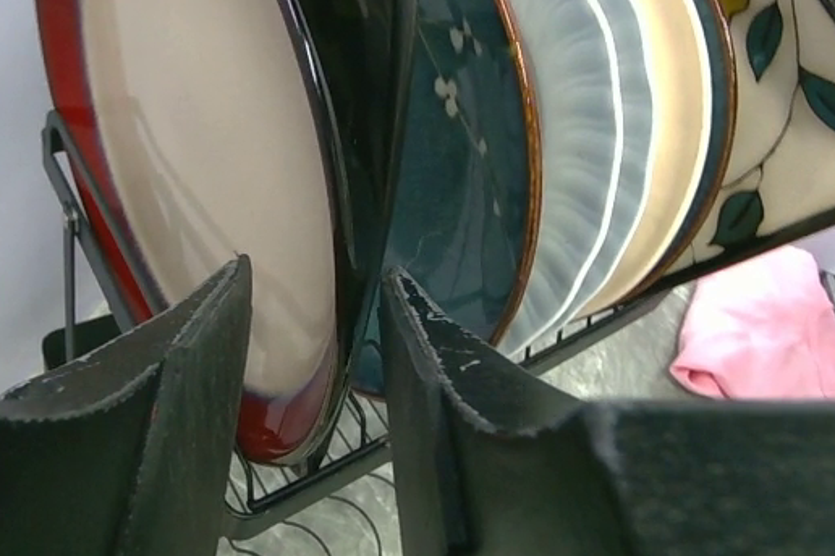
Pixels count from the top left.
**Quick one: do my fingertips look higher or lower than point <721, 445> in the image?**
In the image, the fingertips appear higher than point <721, 445>.

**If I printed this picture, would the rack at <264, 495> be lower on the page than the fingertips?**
Yes.

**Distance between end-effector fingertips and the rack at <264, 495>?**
9.4 centimeters in a straight line.

